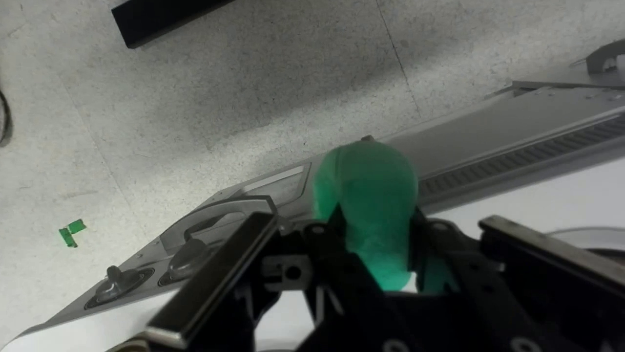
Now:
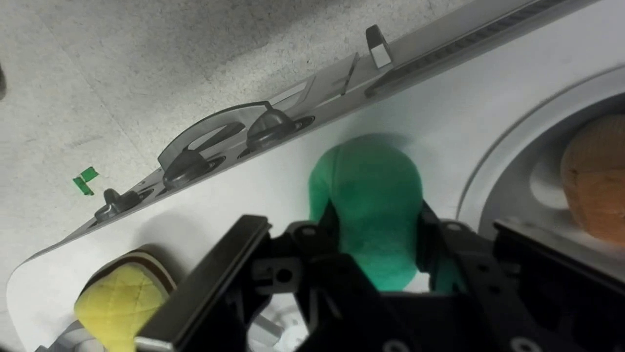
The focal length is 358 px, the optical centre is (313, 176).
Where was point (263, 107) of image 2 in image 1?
[265, 202]
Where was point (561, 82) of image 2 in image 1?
hidden
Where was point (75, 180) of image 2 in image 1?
[61, 230]
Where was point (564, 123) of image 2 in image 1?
hidden
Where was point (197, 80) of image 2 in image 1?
[199, 149]
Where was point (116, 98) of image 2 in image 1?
[118, 157]
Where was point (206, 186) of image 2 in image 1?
hidden
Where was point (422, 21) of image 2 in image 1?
[409, 121]
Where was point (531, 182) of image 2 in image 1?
hidden
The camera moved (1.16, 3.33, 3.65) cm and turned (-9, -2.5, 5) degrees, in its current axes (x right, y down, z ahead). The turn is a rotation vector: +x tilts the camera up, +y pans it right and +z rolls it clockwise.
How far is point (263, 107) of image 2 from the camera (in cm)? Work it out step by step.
Same point in image 1: (265, 202)
Lens distortion: small
With the camera's turn undone = (265, 202) rotated by (9, 2.5, -5) degrees = (281, 149)
Parallax in y = 149 - 107 = 42 px
Pixels from centre = 149 - 176 = -27 px
Depth = (focal length * move down - pixels from centre * move ahead) / parallax = (358 * 3.33 - (-27) * 3.65) / 42 = (1192.14 - (-98.55)) / 42 = 1290.69 / 42 = 30.7 cm
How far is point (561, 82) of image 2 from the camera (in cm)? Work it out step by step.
Same point in image 1: hidden, so can't triangulate
Estimated depth: about 15.4 cm
